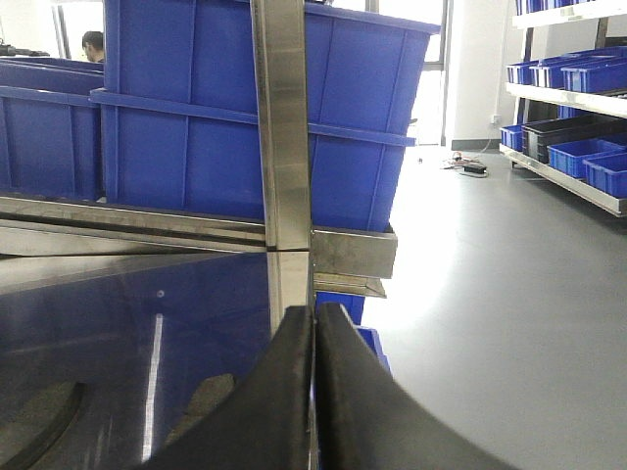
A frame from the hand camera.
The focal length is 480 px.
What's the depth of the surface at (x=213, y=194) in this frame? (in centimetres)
74.2 cm.
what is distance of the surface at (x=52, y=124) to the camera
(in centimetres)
74.7 cm.
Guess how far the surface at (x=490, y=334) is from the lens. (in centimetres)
214.3 cm.
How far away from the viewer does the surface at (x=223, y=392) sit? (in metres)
0.366 m.
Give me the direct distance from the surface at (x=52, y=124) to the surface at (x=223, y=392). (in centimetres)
57.5 cm.
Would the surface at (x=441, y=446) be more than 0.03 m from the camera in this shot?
Yes.
